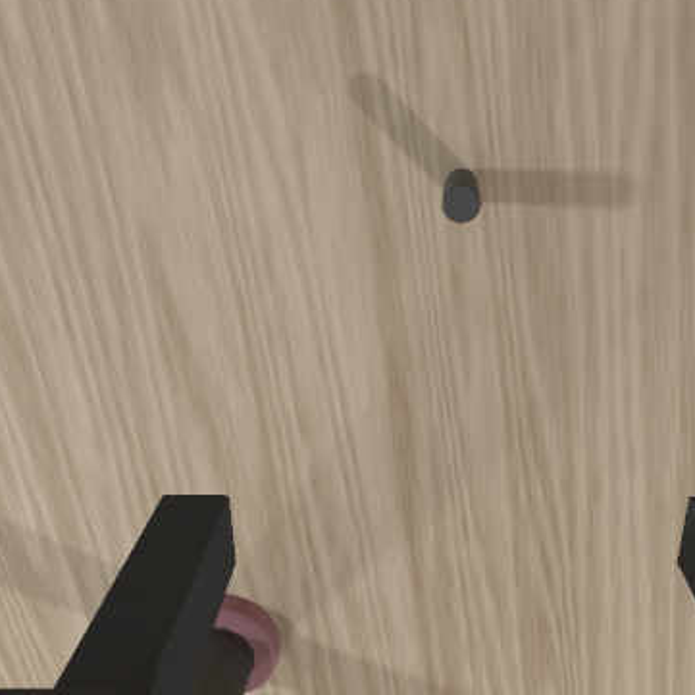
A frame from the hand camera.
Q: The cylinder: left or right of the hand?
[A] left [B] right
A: [B] right
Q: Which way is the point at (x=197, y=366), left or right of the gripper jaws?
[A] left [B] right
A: [A] left
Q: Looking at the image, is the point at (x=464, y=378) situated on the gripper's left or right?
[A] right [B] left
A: [A] right
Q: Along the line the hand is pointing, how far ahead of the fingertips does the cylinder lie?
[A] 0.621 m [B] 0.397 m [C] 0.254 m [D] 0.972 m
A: [C] 0.254 m
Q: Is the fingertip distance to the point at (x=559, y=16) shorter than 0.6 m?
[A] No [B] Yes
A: [B] Yes
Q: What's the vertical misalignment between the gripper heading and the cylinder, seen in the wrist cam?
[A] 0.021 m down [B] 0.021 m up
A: [B] 0.021 m up
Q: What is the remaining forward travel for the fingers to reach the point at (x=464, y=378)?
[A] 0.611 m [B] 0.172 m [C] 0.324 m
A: [C] 0.324 m
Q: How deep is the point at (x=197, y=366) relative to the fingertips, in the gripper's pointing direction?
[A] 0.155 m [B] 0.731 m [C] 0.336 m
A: [C] 0.336 m
